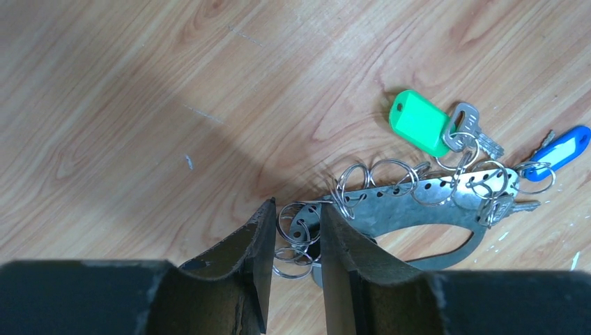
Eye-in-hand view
Farther one, the green tag at (x=419, y=121) or the blue tag at (x=563, y=150)?

The blue tag is further.

Distance of the key at (x=466, y=111) from the lens?

It's about 15.7 centimetres away.

Measure the width of the green tag at (x=419, y=121) from the image.

My estimate is 2.1 centimetres.

The green tag at (x=419, y=121) is how far from the blue tag at (x=563, y=150)?

I get 11.6 centimetres.

